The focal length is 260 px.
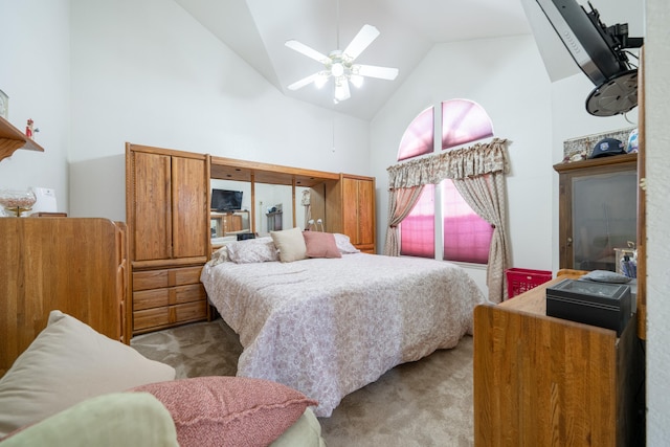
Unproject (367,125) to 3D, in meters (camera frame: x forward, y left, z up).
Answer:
(4.93, -0.64, 1.90)

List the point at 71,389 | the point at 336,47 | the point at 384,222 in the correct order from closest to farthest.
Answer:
the point at 71,389 < the point at 336,47 < the point at 384,222

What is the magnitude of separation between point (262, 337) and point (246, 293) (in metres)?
0.51

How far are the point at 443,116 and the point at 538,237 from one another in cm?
203

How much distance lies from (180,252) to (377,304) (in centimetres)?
224

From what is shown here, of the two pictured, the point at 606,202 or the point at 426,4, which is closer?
the point at 606,202

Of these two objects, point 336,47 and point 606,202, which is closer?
point 606,202

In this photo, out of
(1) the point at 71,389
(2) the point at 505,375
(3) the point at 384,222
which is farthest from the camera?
(3) the point at 384,222

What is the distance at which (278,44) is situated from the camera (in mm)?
3230

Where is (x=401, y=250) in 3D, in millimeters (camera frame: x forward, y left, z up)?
(4352, -1131, -463)

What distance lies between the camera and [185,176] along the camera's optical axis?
2.81m

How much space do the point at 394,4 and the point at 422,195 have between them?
243 centimetres

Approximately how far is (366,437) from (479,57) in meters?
4.15

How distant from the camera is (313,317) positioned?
4.72 feet

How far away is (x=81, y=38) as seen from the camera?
261cm

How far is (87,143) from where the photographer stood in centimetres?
267

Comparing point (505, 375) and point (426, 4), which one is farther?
point (426, 4)

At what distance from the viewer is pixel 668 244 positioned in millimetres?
556

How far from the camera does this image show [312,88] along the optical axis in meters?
3.92

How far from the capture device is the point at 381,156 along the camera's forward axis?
185 inches

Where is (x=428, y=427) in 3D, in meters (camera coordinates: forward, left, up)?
(1.37, -0.50, -1.09)

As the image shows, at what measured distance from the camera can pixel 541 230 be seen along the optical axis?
2.83 m

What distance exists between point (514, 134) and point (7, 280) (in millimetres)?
4142
